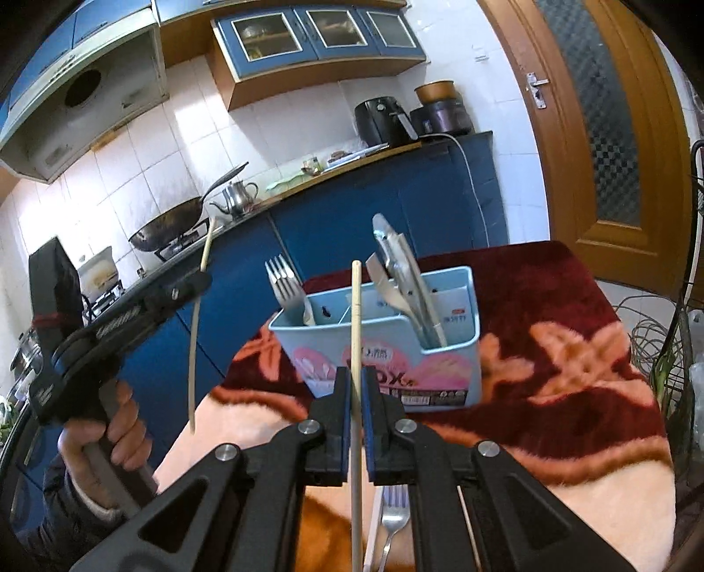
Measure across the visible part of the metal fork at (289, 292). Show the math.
Actual size ≈ 3.0 cm
Edge pixels: (277, 299), (302, 287)
Apparent size = sqrt((302 - 277)^2 + (299 - 287)^2) = 28 px
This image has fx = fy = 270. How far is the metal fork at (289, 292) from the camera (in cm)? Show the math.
Depth = focal length * actual size / apparent size = 270 * 3.0 / 28 = 28.9 cm
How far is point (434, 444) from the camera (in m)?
0.066
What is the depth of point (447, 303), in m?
0.234
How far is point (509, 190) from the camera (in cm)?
122.3
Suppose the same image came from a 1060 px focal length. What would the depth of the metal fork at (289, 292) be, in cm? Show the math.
Depth = focal length * actual size / apparent size = 1060 * 3.0 / 28 = 113.6 cm
